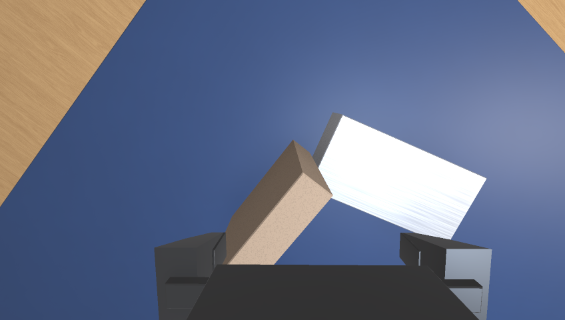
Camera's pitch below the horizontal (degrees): 78
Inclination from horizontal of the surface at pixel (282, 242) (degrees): 0
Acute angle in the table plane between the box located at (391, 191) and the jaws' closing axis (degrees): 24
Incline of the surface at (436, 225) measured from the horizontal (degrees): 0
